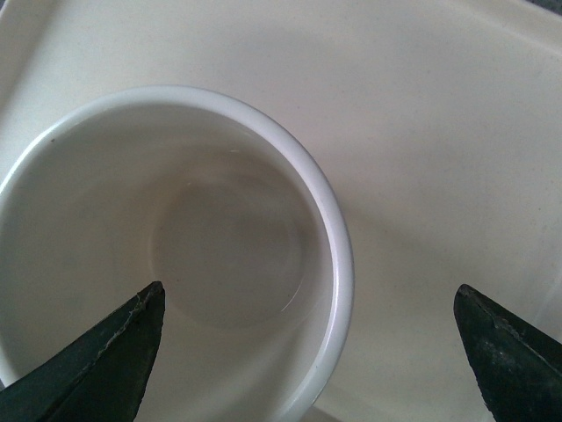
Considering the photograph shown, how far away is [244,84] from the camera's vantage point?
0.177 metres

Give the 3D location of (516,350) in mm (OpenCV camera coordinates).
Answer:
(52, 30, 76)

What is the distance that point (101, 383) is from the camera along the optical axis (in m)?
0.070

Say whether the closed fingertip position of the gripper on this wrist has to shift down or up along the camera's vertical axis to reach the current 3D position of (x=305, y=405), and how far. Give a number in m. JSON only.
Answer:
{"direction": "down", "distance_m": 0.023}

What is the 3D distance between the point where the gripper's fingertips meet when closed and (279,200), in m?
0.078

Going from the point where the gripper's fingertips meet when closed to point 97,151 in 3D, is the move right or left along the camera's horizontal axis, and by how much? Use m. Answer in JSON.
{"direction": "left", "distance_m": 0.060}

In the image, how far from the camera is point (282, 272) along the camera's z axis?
16.9cm

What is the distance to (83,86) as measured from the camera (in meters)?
0.182

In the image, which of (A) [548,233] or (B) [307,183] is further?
(A) [548,233]

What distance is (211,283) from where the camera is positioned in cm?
16.9

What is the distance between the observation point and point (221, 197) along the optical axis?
173 mm

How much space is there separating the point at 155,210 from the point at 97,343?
101 millimetres

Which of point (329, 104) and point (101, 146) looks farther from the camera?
point (329, 104)

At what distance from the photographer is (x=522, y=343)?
0.074 metres

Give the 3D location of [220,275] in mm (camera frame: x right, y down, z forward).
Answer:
(-29, 29, 170)

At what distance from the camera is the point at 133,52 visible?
0.596 ft

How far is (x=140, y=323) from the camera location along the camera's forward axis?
84 millimetres

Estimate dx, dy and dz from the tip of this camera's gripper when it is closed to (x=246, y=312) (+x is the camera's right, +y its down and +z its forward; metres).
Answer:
(-0.025, 0.024, 0.067)

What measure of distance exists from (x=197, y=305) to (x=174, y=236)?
0.117 feet

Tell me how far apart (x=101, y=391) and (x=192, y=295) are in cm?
9.9

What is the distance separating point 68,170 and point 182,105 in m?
0.039

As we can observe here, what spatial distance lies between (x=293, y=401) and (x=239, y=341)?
81mm

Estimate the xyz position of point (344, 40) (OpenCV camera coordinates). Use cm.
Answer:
(3.2, -8.9, 17.6)

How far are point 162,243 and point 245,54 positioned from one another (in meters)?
0.104
